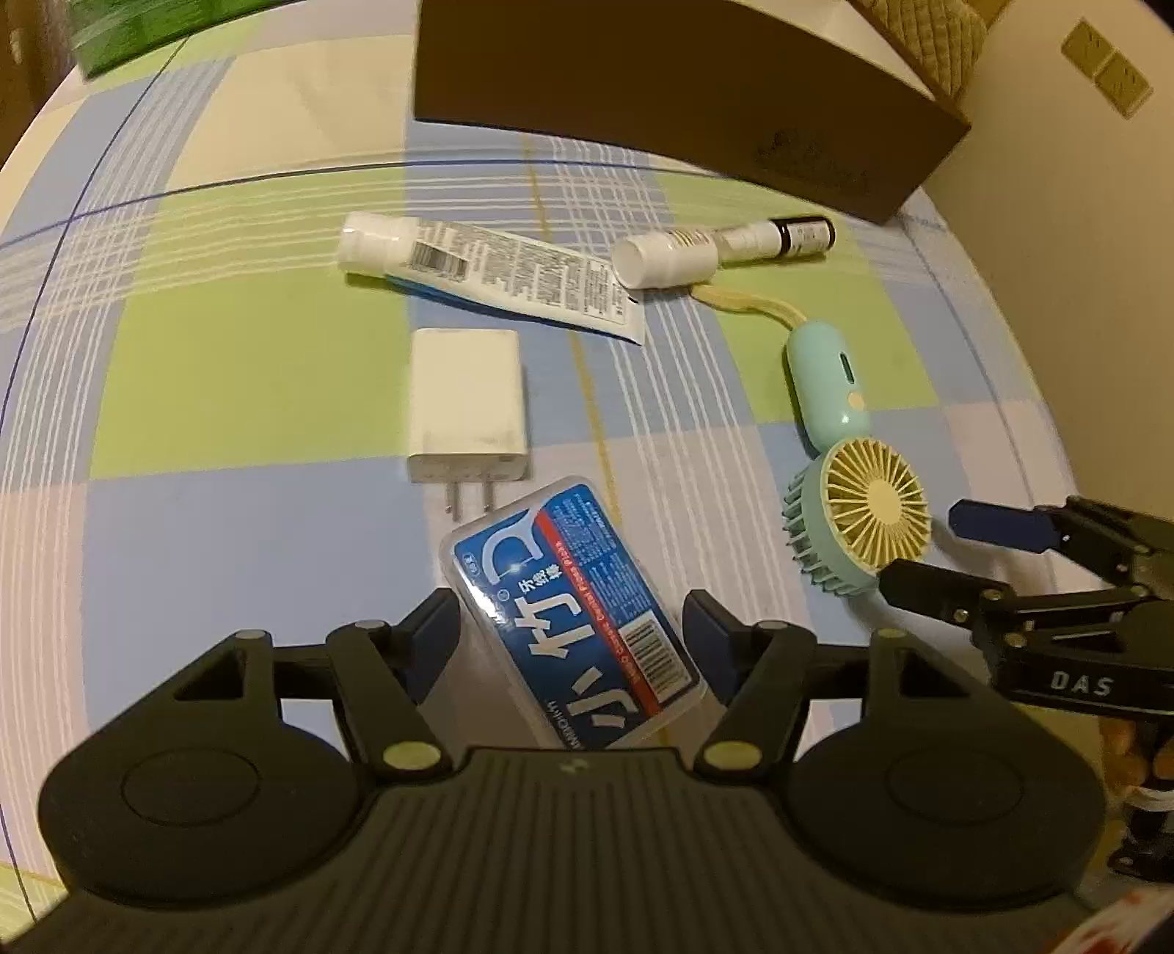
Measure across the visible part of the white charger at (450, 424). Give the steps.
Real span ≈ 4.0 cm
Endpoints: (408, 423), (524, 426)
Span in pixels = √((524 − 408)² + (426 − 423)²) = 116 px
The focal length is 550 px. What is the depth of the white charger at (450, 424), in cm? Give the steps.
Distance from the camera = focal length × real span ÷ span in pixels = 550 × 4.0 ÷ 116 = 19.0 cm
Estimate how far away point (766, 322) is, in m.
0.27
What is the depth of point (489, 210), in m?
0.26
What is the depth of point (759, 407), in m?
0.25
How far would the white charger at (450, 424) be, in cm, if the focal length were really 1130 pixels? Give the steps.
Distance from the camera = focal length × real span ÷ span in pixels = 1130 × 4.0 ÷ 116 = 39.0 cm
